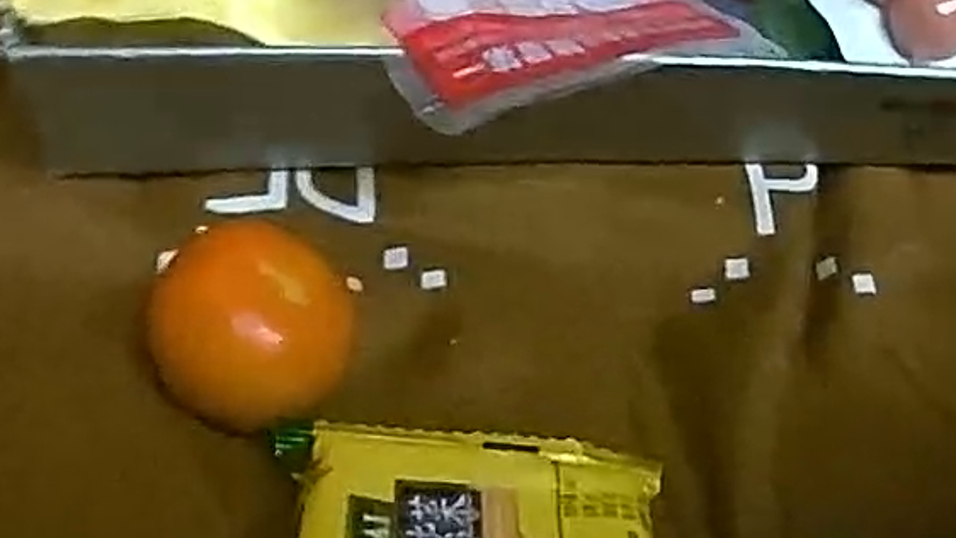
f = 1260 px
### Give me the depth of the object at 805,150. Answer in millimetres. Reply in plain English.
Measured from the camera, the object at 805,150 is 236 millimetres away.

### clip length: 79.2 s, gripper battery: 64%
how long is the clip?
the clip is 79.2 s long.

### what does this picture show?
it shows an orange fruit-like ball and a yellow packet on a brown cloth, in front of a box or tray holding some colourful items.

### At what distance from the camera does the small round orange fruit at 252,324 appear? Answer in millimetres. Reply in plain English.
The small round orange fruit at 252,324 sits 191 millimetres from the camera.

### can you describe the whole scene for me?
a shiny round orange object and a yellow packet with dark label patches sit on a brown cloth printed with white letters and small squares. behind them is the pale side of a box or tray, with a red and clear plastic packet hanging over its edge. there are other colourful things inside it, but they're cut off at the top.

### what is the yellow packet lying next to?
it's right next to the round orange thing.

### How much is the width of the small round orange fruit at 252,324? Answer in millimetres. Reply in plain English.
The real width of the small round orange fruit at 252,324 is roughly 33 millimetres.

